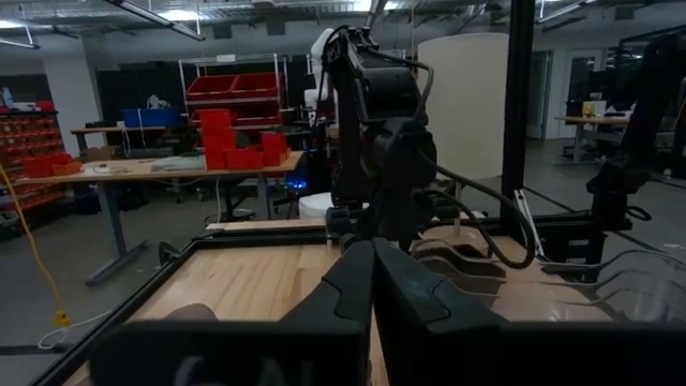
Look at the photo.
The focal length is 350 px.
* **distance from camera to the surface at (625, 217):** 80 centimeters.
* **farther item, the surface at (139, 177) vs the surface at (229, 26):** The surface at (229, 26).
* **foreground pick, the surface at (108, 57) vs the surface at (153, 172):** The surface at (153, 172).
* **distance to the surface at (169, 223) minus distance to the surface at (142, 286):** 295 centimeters.
